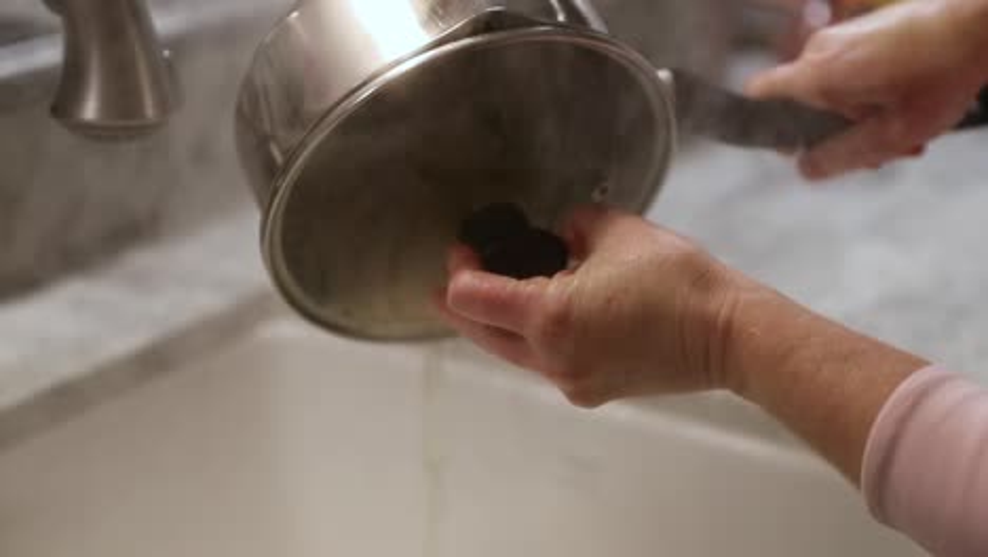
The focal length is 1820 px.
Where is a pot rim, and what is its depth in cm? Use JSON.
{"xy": [391, 77], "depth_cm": 71.3}
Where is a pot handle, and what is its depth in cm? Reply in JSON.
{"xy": [748, 117], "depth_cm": 87.7}
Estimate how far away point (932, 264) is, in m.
1.068
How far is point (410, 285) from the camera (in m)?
0.835
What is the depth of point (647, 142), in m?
0.821
